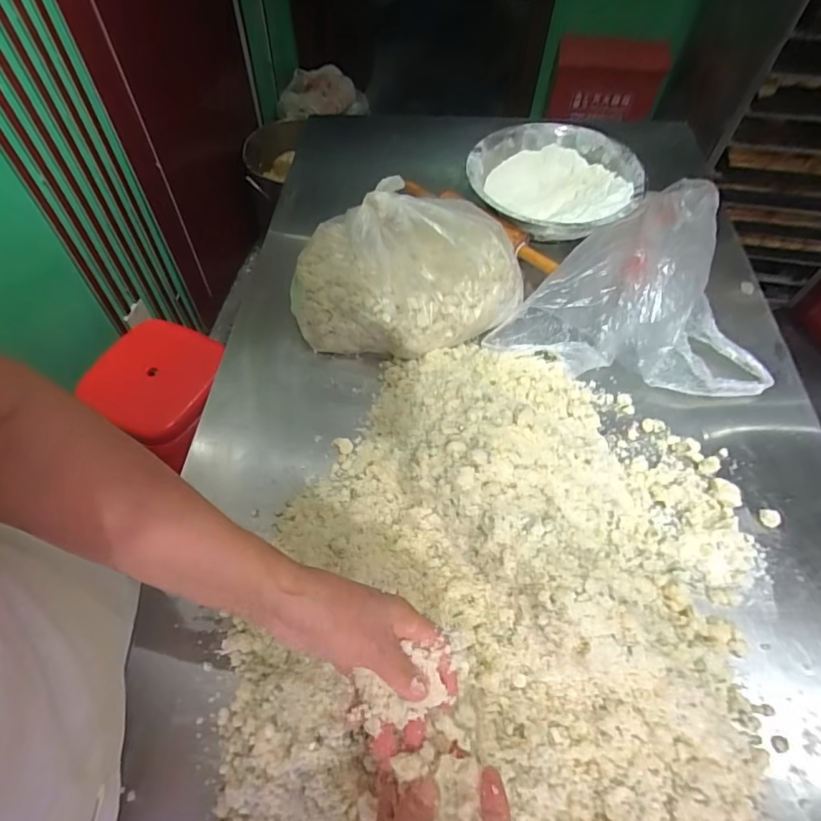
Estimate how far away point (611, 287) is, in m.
0.660
